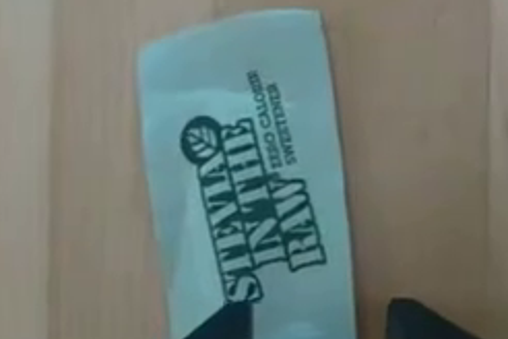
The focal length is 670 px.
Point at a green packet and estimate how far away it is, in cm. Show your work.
Location: (236, 85)
Endpoints: (154, 209), (343, 187)
Apparent size = sqrt((343 - 154)**2 + (209 - 187)**2) = 190 px
True size ~ 3.4 cm
Distance = focal length * true size / apparent size = 670 * 3.4 / 190 = 12.0 cm
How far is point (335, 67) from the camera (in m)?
0.114
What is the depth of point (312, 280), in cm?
11.0
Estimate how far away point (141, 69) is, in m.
0.125
